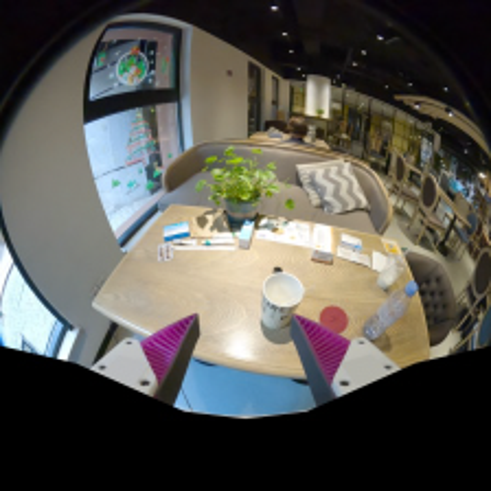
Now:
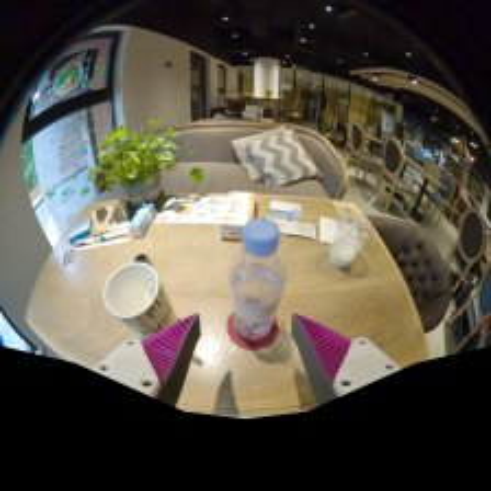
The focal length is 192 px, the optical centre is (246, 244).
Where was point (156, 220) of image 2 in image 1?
[256, 235]
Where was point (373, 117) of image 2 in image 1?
[414, 144]
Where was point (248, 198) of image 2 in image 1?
[329, 231]
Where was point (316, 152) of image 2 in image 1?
[368, 186]
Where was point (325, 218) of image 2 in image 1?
[376, 251]
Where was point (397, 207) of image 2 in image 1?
[428, 239]
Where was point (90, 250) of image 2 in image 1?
[194, 252]
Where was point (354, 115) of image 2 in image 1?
[397, 141]
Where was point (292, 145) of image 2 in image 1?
[349, 178]
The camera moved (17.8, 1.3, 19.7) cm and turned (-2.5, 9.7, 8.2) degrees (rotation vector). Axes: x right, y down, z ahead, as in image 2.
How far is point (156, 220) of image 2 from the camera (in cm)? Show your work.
Same point in image 1: (256, 235)
Lens distortion: too large to triangulate
Depth ≈ 53.5 cm
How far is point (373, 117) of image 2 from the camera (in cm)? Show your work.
Same point in image 1: (414, 144)
Lens distortion: too large to triangulate
Depth ≈ 421.2 cm
